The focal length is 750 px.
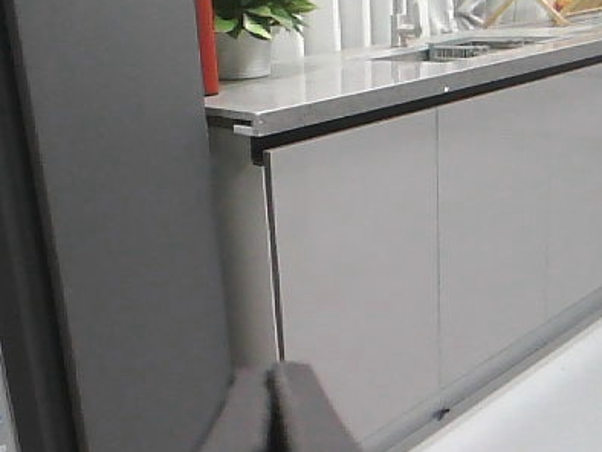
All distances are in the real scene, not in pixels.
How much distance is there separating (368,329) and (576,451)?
532 mm

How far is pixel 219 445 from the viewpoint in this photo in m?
0.088

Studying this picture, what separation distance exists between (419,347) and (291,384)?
1.564m

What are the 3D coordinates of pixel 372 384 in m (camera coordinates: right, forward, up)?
(0.142, 1.518, -0.317)

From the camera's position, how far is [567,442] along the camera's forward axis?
1.639 m

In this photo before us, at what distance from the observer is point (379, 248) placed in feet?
4.902

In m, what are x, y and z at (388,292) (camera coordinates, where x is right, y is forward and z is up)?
(0.178, 1.526, -0.135)

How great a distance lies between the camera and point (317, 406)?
99 mm

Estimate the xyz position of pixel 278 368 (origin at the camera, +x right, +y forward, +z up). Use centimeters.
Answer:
(-0.4, 12.1, -2.3)

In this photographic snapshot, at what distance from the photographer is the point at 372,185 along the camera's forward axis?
1.472 meters

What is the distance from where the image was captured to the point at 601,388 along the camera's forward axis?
181.5 cm

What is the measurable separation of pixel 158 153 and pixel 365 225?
582mm

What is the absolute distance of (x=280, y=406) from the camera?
0.098 meters

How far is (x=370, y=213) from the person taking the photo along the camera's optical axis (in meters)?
1.473

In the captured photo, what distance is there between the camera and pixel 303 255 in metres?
1.345
